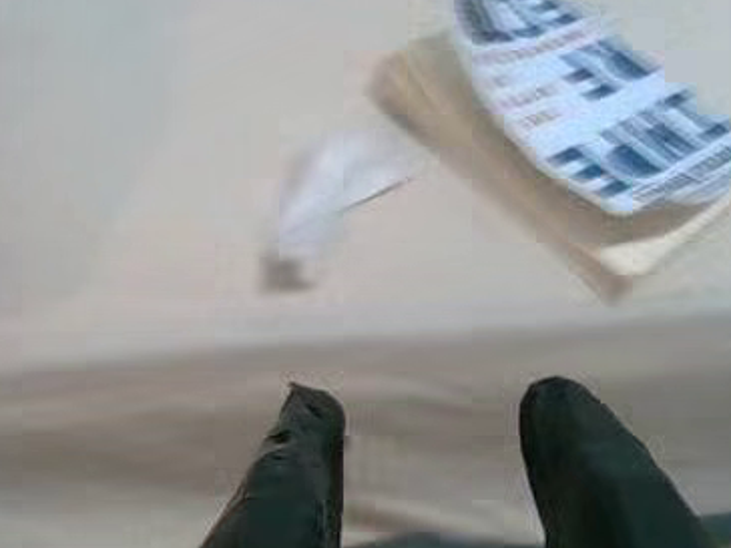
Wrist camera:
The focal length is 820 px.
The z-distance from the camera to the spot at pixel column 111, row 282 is 42.6cm.
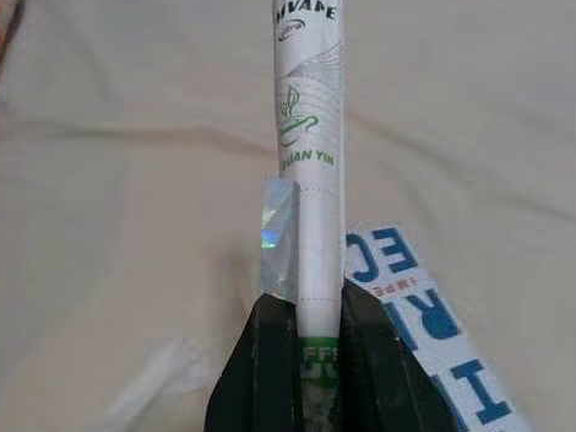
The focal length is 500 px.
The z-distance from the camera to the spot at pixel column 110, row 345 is 37.5cm.
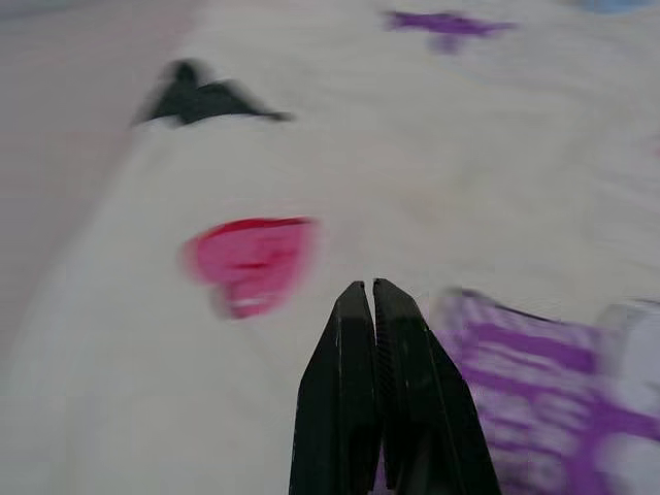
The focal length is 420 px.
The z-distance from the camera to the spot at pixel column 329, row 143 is 28.4cm.
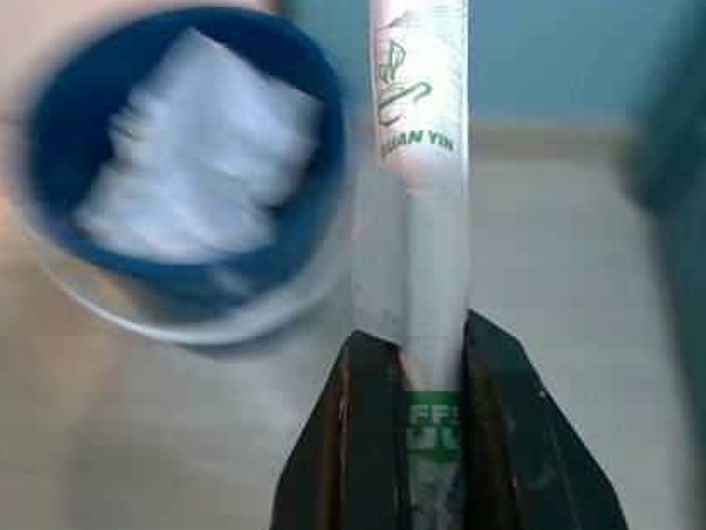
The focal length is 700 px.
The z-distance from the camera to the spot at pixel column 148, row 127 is 69.7cm.
